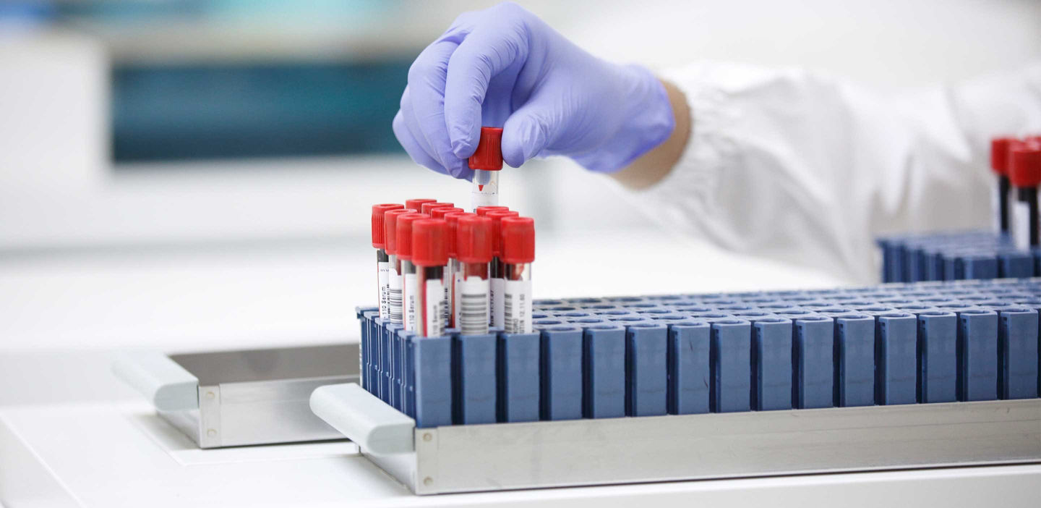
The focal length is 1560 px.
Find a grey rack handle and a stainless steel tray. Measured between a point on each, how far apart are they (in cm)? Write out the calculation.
Grey rack handle: at (363, 419), depth ~ 67.9 cm
Stainless steel tray: at (241, 391), depth ~ 75.9 cm
Gap in the image plane ~ 6.7 cm
Depth gap = 75.9 - 67.9 = 8.0 cm
Straight-line distance = sqrt(gap in the image plane**2 + depth gap**2) = sqrt(6.7**2 + 8.0**2) = 10.4 cm
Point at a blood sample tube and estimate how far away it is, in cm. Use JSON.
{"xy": [473, 274], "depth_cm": 68.4}
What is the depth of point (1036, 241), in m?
0.885
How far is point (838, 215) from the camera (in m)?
1.044
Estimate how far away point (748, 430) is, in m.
0.697
